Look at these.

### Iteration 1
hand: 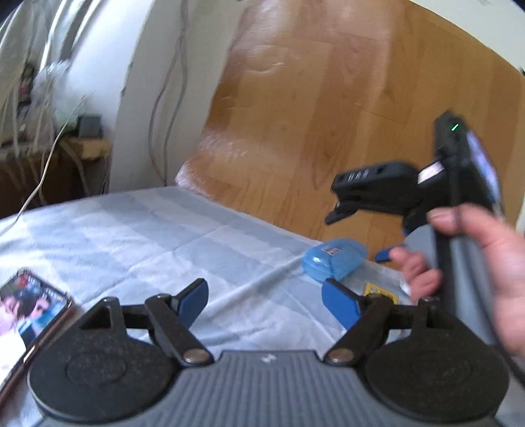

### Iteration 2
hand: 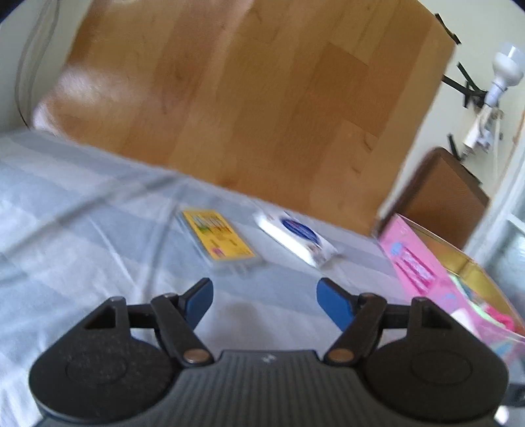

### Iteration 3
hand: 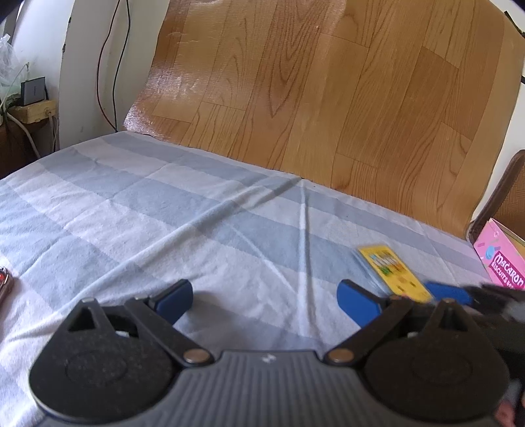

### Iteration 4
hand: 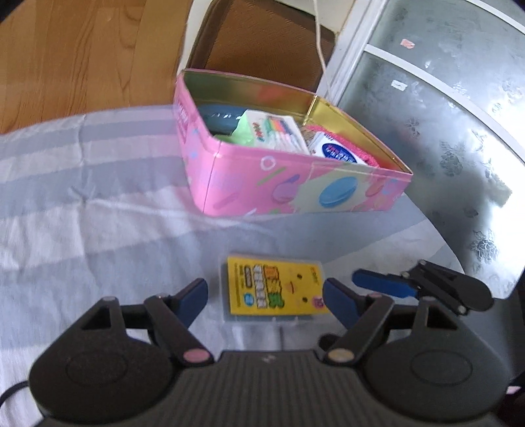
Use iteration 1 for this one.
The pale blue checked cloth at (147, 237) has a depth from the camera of 10.3 inches.
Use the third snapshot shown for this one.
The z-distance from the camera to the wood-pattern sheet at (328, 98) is 14.7 inches.
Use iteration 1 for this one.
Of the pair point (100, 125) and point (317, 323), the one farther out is point (100, 125).
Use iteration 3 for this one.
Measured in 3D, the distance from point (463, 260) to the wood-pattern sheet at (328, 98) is 13.9 inches.
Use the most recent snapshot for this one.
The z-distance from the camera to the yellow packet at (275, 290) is 6.6 inches.
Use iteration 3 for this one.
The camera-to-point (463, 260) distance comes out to 11.8 inches.
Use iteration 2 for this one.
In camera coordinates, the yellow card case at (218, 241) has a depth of 8.8 inches.
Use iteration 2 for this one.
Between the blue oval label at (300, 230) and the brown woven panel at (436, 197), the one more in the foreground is the blue oval label.
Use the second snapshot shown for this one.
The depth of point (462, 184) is 18.1 inches.
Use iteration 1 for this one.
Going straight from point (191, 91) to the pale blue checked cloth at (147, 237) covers 16.4 inches.
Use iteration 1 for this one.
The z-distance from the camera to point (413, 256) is 6.5 inches.
